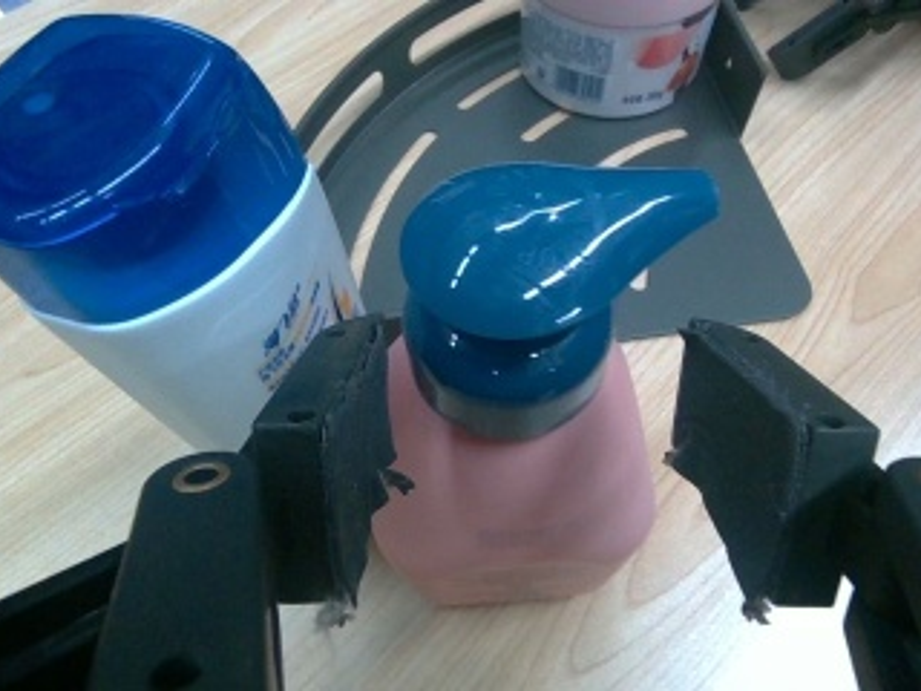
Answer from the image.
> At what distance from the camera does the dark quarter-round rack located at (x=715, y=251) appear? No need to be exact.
Maybe 27 centimetres.
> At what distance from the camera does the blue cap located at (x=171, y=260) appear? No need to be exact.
Maybe 9 centimetres.
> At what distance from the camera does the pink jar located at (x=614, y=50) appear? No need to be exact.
Maybe 28 centimetres.
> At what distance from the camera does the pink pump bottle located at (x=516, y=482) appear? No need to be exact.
Maybe 12 centimetres.
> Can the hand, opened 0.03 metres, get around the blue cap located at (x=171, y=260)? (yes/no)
No
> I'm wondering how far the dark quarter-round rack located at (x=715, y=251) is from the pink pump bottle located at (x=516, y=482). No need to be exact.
Somewhere around 19 centimetres.
